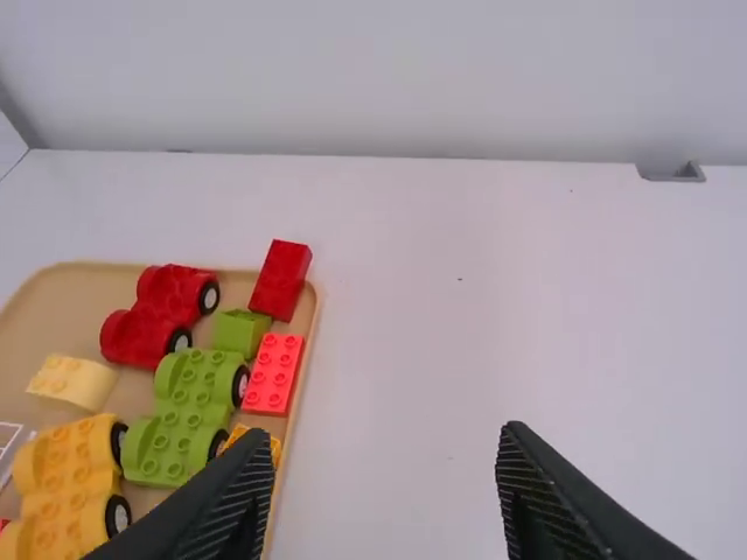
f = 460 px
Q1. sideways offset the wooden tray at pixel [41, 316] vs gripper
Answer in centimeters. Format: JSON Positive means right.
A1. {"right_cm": -29}

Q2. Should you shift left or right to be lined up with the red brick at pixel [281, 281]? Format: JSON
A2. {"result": "left"}

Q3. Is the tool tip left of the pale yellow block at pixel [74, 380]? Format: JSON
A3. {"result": false}

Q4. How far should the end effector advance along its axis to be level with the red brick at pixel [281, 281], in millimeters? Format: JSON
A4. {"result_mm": 257}

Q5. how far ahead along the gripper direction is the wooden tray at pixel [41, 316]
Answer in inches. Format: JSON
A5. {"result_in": 10}

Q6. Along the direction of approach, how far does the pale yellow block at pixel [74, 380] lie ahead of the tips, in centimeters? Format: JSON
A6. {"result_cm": 19}

